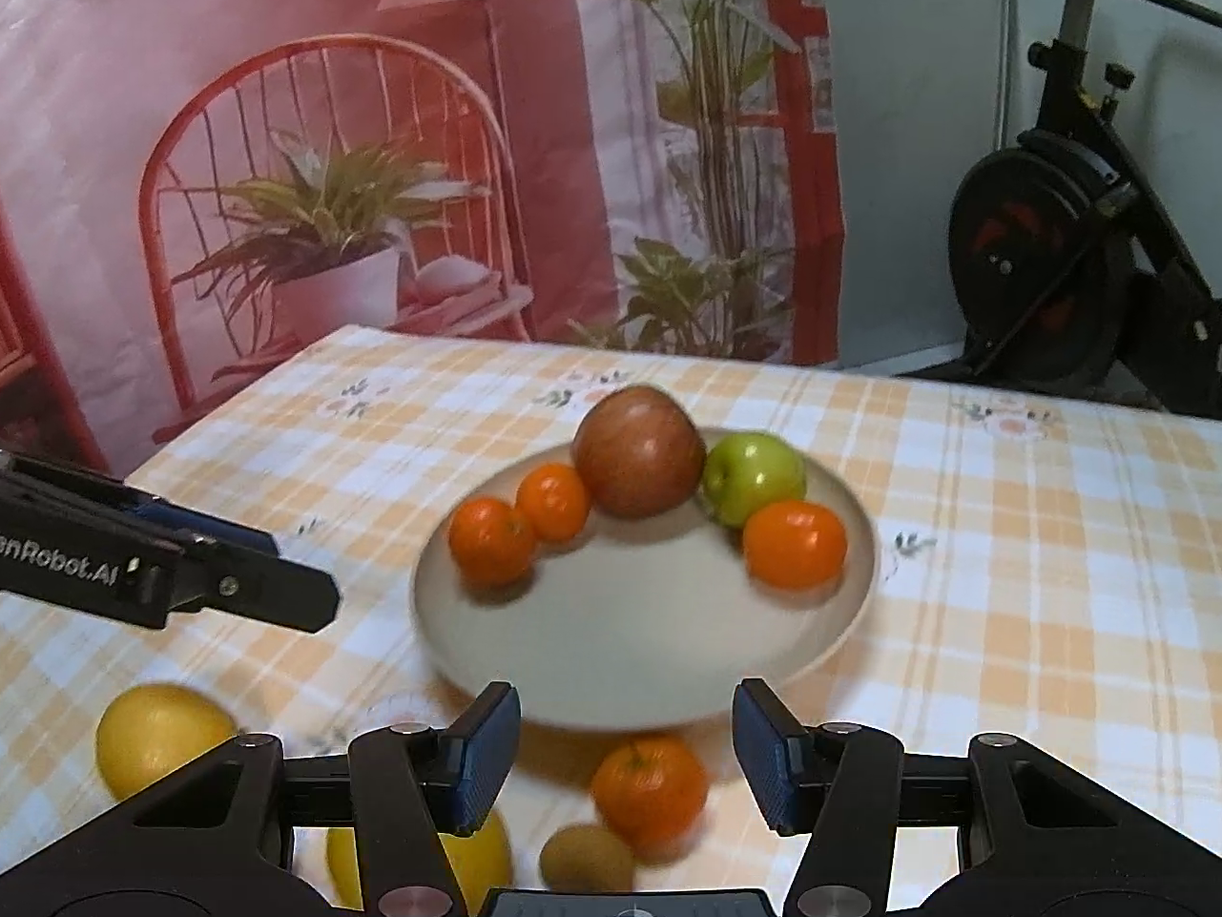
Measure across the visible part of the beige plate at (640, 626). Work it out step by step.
Real size: about 17.9 cm
Edge pixels: (424, 646), (875, 570)
Size in the image = sqrt((875 - 424)^2 + (646 - 570)^2) = 457 px
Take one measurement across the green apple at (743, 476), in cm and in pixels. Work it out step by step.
Real size: about 4.6 cm
Edge pixels: (703, 496), (797, 451)
Size in the image = sqrt((797 - 703)^2 + (496 - 451)^2) = 104 px
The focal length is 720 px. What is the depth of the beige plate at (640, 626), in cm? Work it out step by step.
Depth = focal length * real size / size in the image = 720 * 17.9 / 457 = 28.2 cm
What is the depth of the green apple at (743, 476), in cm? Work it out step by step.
Depth = focal length * real size / size in the image = 720 * 4.6 / 104 = 31.8 cm
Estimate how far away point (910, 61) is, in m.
1.143
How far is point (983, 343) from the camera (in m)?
1.312
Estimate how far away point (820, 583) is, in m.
0.283
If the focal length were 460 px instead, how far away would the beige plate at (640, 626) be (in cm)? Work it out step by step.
Depth = focal length * real size / size in the image = 460 * 17.9 / 457 = 18.0 cm
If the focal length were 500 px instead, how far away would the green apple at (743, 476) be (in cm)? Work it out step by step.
Depth = focal length * real size / size in the image = 500 * 4.6 / 104 = 22.1 cm
